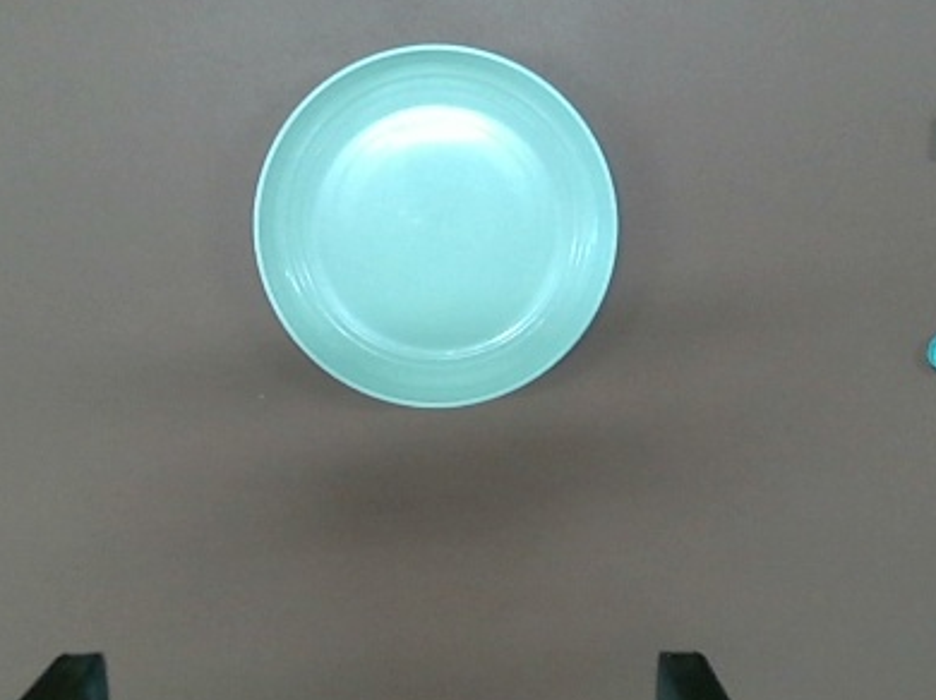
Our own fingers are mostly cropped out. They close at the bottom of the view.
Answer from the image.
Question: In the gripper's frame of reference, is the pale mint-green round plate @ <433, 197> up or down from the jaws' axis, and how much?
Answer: Move the gripper 10.0 cm up.

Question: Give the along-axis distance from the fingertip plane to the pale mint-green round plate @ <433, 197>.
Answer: The pale mint-green round plate @ <433, 197>: 36.5 cm.

